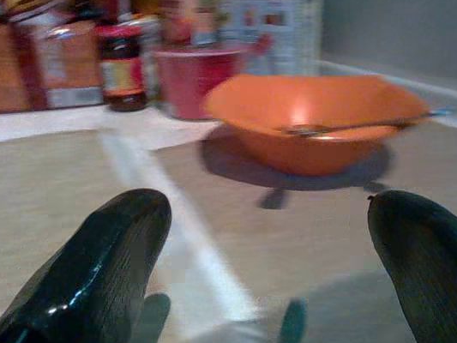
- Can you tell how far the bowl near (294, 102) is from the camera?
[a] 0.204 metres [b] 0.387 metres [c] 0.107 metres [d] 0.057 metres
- [b]
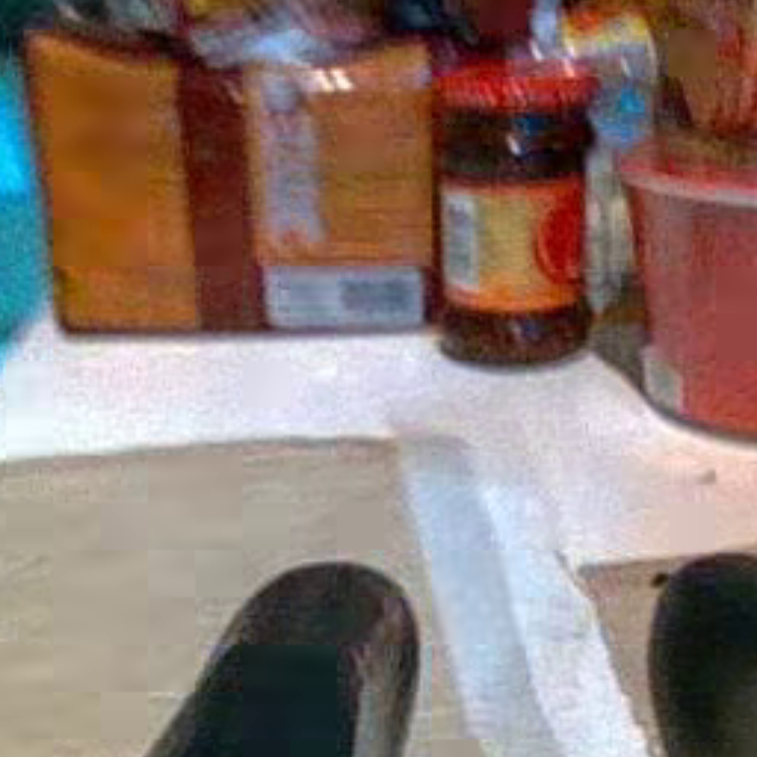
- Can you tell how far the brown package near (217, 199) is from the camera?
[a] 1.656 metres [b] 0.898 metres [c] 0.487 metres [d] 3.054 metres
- [c]
